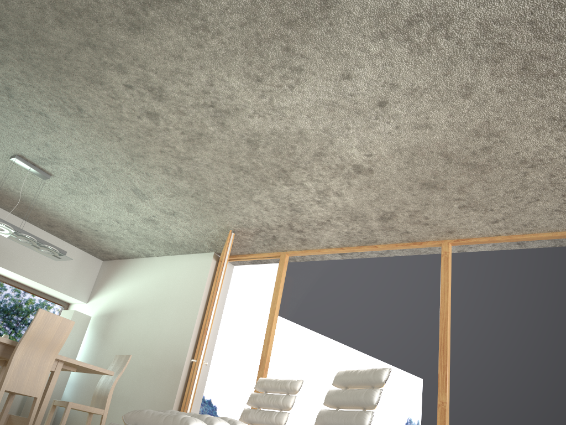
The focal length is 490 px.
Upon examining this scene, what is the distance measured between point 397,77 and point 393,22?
42 cm

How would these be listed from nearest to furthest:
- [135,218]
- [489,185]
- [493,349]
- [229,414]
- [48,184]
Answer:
[489,185], [493,349], [48,184], [135,218], [229,414]

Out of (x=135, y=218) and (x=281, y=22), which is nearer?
(x=281, y=22)

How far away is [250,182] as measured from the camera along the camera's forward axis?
4492mm

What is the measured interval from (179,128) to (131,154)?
2.49ft

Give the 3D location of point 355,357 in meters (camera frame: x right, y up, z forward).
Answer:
(0.70, -1.53, 4.70)

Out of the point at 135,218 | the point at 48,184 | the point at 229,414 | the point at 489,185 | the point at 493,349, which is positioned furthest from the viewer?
the point at 229,414

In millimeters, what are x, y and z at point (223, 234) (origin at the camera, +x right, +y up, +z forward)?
(-688, -429, 5669)

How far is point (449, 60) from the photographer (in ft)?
9.28

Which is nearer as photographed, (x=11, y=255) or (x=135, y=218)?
(x=135, y=218)

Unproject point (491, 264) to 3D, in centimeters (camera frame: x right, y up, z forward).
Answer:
(190, -60, 447)

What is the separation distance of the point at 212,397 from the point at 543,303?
18099 mm

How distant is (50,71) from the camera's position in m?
3.58

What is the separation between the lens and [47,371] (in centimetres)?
402

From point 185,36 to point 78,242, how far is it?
4671mm

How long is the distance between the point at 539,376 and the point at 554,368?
0.13 m

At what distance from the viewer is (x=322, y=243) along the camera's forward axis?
5.39 metres

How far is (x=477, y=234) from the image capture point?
4.58m

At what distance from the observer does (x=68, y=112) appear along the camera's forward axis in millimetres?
4004

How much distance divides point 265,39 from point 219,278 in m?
2.96

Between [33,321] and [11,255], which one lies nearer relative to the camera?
[33,321]

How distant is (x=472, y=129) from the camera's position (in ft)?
10.9

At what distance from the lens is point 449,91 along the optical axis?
3044mm
